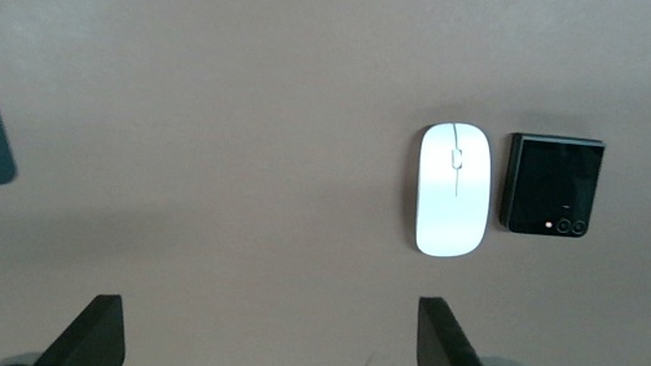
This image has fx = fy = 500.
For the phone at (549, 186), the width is 8 cm.
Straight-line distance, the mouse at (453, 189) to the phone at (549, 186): 9 cm.
